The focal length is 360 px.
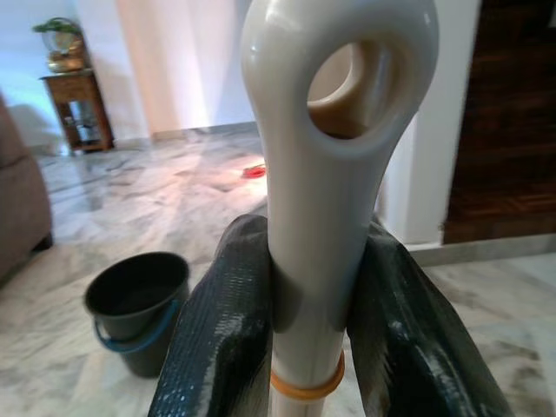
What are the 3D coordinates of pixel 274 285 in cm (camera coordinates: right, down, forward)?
(-0.2, 1.7, 7.8)

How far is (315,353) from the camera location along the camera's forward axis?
8.9 cm

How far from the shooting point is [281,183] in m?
0.06

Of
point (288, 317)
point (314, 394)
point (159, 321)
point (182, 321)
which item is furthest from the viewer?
point (159, 321)

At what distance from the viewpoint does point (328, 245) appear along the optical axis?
0.218 feet

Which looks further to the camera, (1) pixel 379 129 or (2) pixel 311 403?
(2) pixel 311 403

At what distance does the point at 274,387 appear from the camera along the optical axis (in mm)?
102

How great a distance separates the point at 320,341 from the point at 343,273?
0.02 m

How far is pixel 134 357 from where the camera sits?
0.91 meters

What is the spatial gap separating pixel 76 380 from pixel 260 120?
1.20 m

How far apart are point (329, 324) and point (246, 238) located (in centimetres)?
2.9

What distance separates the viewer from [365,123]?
2.57 inches

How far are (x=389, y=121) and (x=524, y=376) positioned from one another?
1.12 metres

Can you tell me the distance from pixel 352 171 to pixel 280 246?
0.82 inches

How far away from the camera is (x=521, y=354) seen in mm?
947

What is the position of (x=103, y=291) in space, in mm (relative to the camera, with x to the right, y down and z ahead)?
(-499, 230, 975)

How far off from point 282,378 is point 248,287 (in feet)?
0.16

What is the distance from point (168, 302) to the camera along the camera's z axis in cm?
86.6

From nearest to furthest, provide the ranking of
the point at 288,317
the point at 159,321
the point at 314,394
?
the point at 288,317 < the point at 314,394 < the point at 159,321

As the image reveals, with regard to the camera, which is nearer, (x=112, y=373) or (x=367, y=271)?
(x=367, y=271)

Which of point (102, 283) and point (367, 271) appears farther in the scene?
point (102, 283)

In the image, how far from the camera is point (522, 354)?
0.94 metres

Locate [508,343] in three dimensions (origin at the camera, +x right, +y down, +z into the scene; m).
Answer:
(0.620, 0.372, 0.974)
